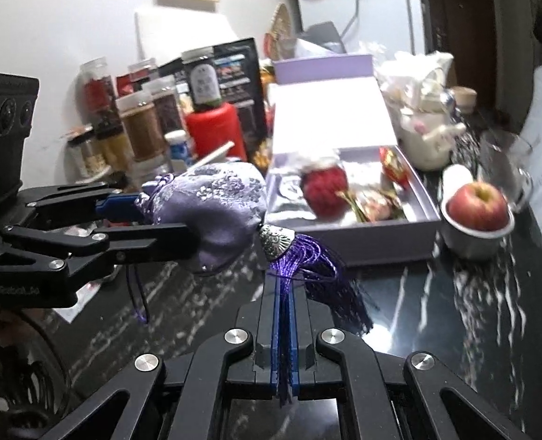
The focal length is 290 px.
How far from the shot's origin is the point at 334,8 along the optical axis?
3.019 feet

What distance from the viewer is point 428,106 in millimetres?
412

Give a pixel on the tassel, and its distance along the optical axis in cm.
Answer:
(313, 271), 12.7 cm

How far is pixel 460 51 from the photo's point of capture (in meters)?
2.59

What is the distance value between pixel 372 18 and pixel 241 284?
1102 mm

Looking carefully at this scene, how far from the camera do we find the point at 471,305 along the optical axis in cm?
24.7

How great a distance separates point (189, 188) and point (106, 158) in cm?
45.1

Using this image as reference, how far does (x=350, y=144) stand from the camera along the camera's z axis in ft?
1.58

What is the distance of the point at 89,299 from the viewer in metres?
0.35

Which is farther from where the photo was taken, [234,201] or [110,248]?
[234,201]

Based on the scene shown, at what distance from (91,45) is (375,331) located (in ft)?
2.22

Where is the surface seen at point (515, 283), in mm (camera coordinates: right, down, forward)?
(285, 81, 246)

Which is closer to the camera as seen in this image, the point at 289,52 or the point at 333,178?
the point at 333,178

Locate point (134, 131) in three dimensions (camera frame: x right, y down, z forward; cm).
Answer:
(-20.8, -13.1, 39.0)

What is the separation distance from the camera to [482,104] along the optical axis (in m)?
2.82

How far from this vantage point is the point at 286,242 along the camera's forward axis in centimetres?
13.4

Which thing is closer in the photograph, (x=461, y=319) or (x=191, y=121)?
(x=461, y=319)

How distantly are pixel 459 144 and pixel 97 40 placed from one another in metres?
0.83
